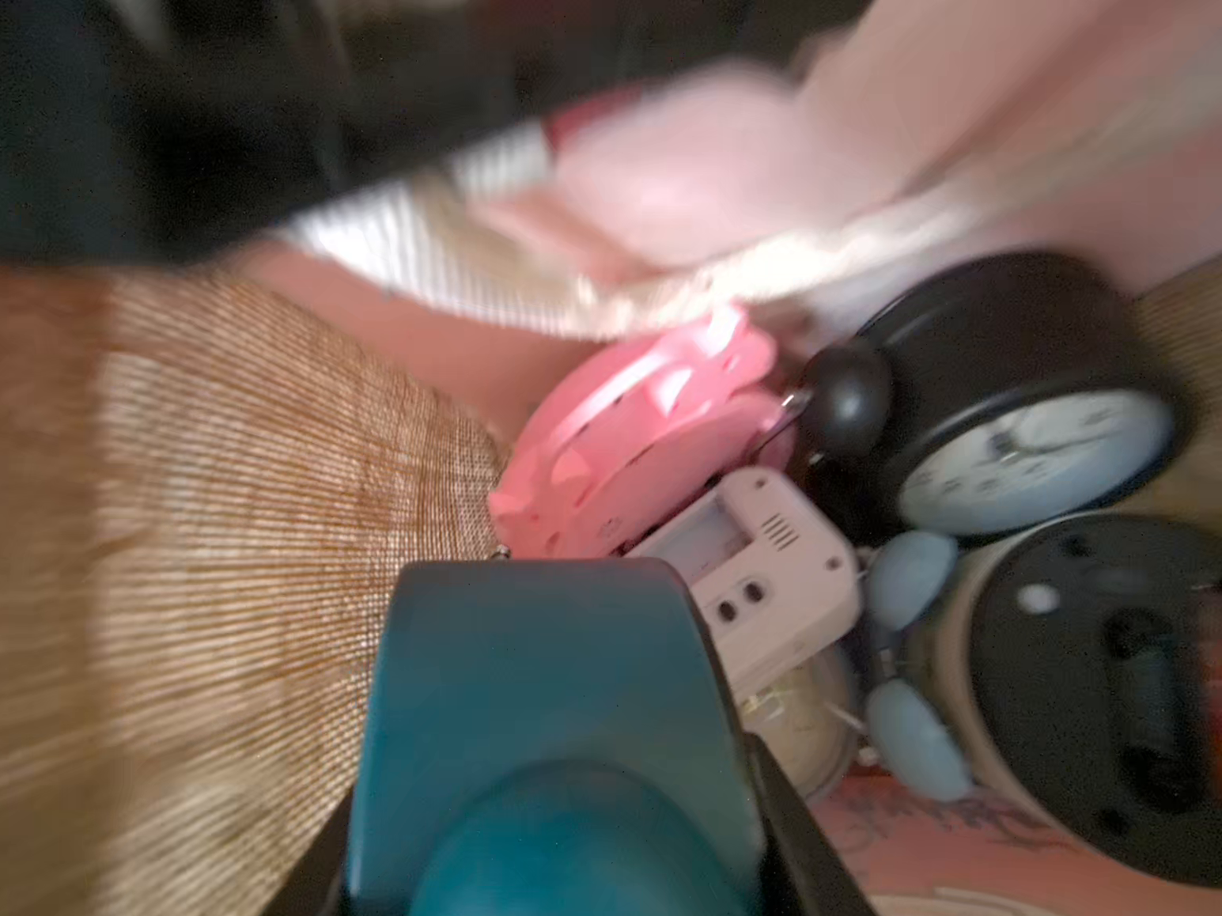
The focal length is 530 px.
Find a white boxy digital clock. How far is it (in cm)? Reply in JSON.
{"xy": [759, 567], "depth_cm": 16.6}
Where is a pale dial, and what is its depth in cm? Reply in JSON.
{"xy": [1044, 464], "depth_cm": 15.3}
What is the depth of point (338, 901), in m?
0.064
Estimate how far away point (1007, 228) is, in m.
0.140
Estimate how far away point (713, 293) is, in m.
0.133
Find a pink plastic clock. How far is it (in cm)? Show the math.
Pixel: (645, 437)
Endpoints: (496, 536), (769, 336)
Apparent size = sqrt((769 - 496)**2 + (536 - 336)**2) = 338 px
Physical size ~ 9.0 cm
Depth = focal length * physical size / apparent size = 530 * 9.0 / 338 = 14.1 cm
